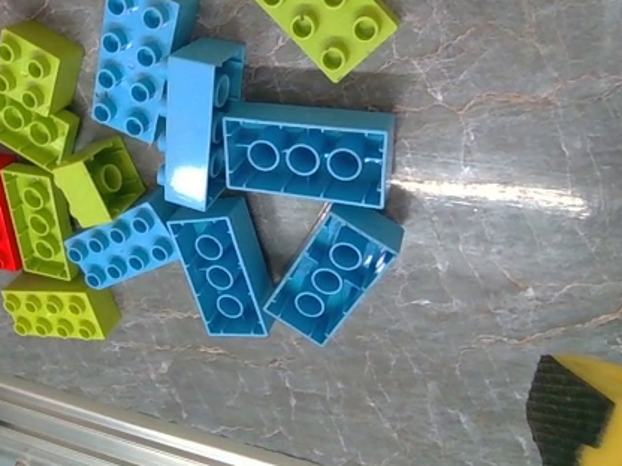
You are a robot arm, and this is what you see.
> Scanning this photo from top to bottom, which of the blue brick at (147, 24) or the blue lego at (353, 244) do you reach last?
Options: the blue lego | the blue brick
the blue lego
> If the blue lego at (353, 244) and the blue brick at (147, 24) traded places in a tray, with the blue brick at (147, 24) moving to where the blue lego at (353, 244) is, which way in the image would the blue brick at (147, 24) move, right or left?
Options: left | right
right
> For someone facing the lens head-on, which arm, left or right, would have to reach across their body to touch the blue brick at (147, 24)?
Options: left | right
left
